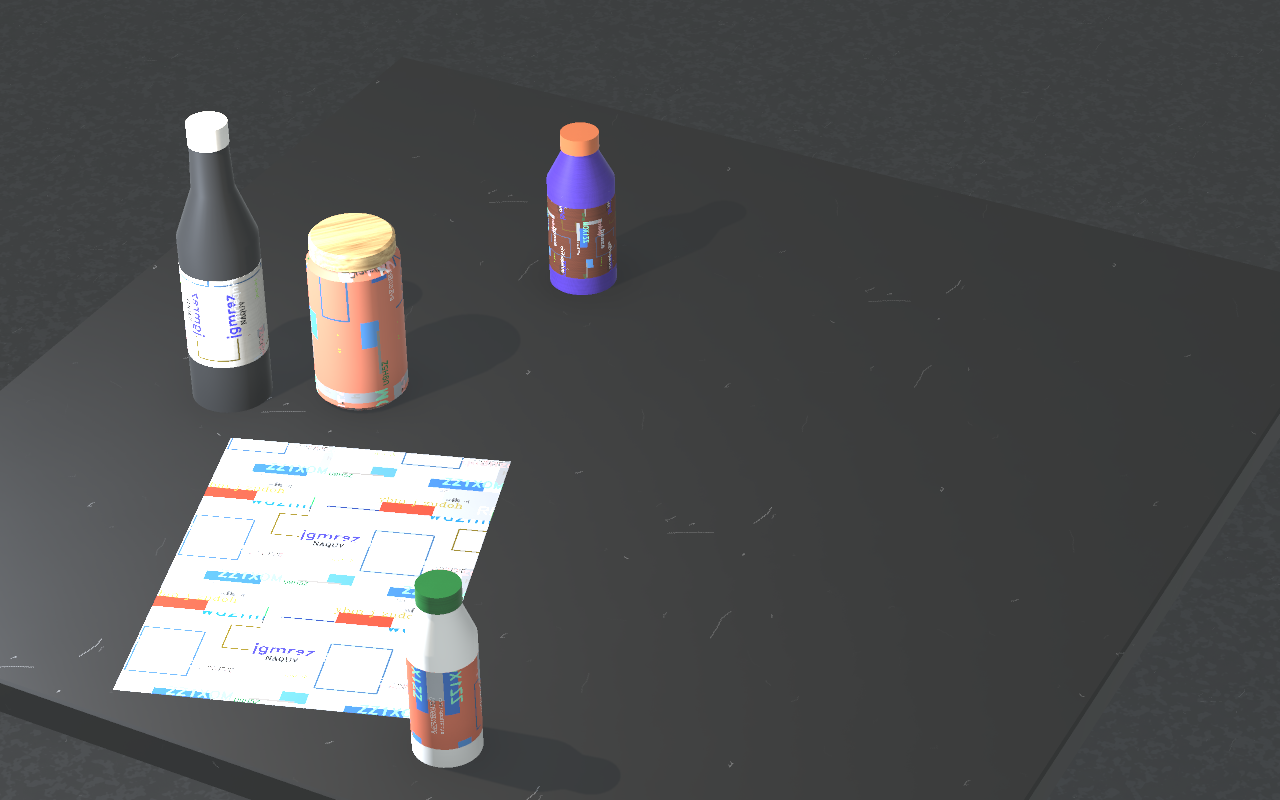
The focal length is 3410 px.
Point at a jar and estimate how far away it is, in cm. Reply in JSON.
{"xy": [357, 311], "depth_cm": 248.4}
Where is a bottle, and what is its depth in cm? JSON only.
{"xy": [221, 278], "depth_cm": 247.4}
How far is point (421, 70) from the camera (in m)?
2.976
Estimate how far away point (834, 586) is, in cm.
235.2
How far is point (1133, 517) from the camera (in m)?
2.414
